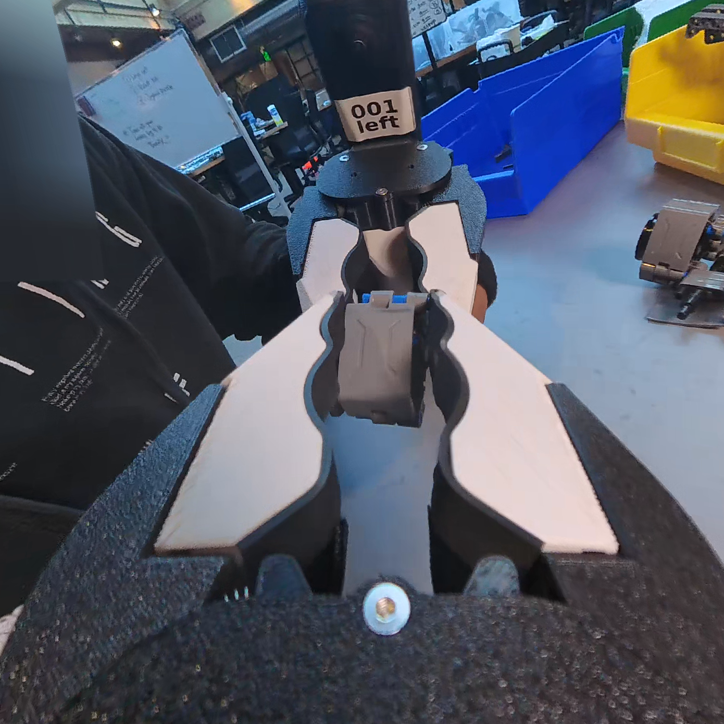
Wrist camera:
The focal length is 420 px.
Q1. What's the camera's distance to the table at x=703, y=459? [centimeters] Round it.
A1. Roughly 17 cm from the viewpoint.

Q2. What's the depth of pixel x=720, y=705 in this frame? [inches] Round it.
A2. Roughly 2 in.

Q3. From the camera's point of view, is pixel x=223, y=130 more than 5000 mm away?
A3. No

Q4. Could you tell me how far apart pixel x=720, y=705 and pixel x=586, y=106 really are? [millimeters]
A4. 559 mm

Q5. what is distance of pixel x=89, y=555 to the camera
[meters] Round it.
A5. It's 0.07 m away.

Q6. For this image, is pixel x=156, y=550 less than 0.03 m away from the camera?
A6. No

